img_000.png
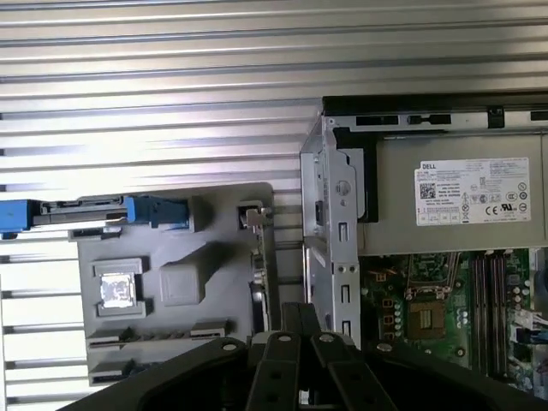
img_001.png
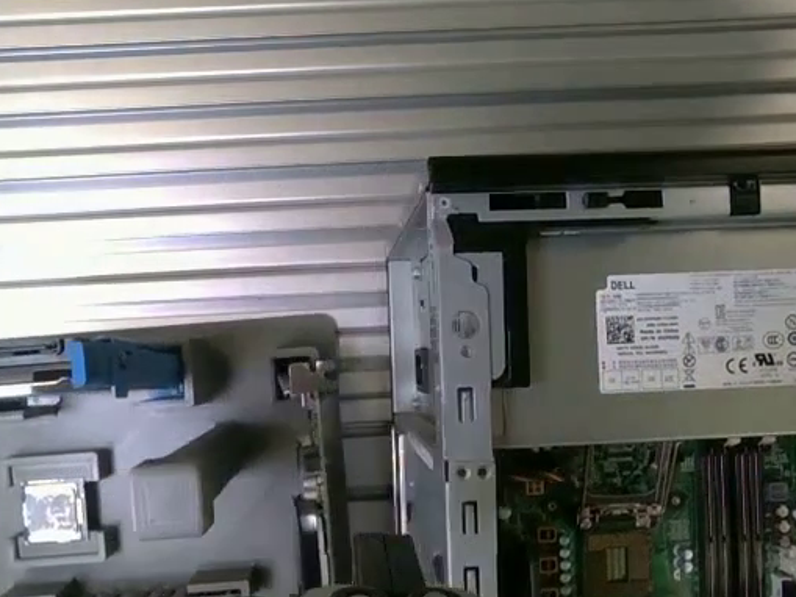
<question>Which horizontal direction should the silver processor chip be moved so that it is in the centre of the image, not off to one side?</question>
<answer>Right.</answer>
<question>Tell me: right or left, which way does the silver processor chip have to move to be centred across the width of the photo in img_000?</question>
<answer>Right.</answer>
